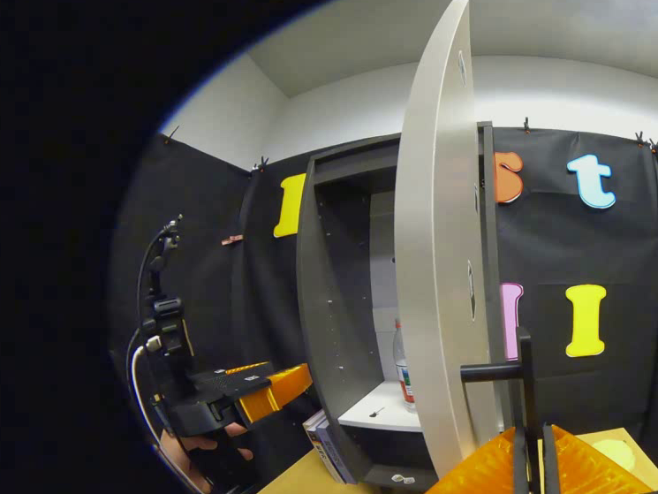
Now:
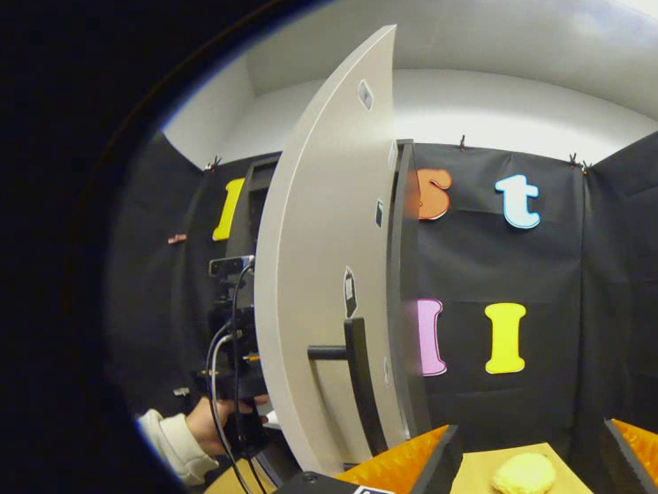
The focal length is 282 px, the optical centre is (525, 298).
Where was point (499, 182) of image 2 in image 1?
[571, 162]
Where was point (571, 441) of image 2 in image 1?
[642, 426]
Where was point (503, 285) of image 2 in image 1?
[582, 267]
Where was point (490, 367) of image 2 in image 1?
[571, 350]
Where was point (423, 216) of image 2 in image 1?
[499, 199]
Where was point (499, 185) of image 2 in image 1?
[571, 165]
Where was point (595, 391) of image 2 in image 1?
out of view
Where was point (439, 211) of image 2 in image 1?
[513, 194]
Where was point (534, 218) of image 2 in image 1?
[610, 198]
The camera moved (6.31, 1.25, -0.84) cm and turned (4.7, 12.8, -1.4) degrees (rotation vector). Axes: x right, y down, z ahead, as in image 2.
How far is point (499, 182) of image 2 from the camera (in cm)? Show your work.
In image 1: (571, 162)
Lens distortion: too large to triangulate
Estimated depth ~ 96.9 cm
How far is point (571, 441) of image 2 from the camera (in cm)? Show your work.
In image 1: (642, 426)
Lens distortion: too large to triangulate
Estimated depth ~ 105.2 cm
